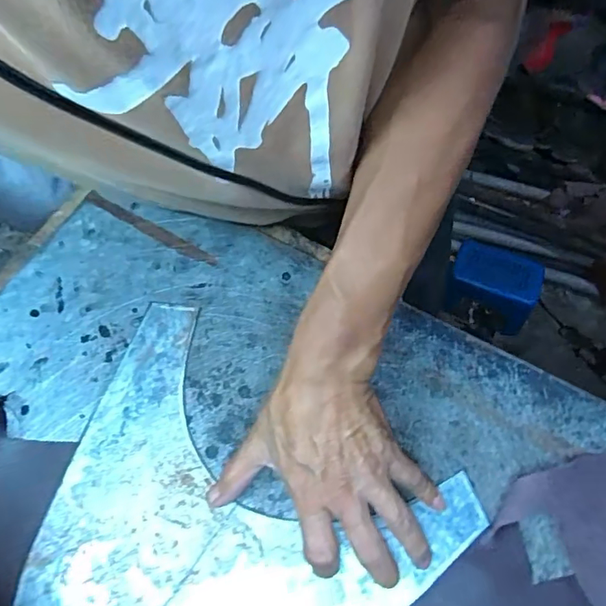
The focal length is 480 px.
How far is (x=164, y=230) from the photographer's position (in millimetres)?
458

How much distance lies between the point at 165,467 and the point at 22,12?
11.19 inches

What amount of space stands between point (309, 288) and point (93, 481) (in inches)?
8.84

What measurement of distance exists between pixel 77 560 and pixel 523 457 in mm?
327

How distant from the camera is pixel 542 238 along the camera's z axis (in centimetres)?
151.3

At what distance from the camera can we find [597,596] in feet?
0.976

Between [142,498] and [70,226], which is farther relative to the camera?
[70,226]

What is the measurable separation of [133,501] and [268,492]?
0.315 ft

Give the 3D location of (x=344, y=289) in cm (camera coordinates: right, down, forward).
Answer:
(2.6, -0.7, 29.2)

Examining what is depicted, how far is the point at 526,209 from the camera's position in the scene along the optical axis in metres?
1.540

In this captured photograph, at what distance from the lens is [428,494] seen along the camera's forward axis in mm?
325

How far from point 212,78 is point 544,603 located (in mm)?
372

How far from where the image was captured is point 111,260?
0.444m

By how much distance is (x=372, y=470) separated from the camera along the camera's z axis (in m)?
0.299

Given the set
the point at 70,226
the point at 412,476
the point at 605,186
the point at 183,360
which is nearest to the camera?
the point at 412,476

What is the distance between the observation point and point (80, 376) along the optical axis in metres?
0.399

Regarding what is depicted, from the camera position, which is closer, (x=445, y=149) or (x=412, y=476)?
(x=445, y=149)

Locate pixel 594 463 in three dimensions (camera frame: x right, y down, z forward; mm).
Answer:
(220, 121, 341)

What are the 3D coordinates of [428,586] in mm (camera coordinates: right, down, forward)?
(86, 195, 311)

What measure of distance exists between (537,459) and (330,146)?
0.271 m

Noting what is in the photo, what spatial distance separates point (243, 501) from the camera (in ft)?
1.133

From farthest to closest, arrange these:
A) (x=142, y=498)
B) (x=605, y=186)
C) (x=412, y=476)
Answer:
(x=605, y=186) > (x=142, y=498) > (x=412, y=476)

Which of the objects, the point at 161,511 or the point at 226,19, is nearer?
the point at 226,19
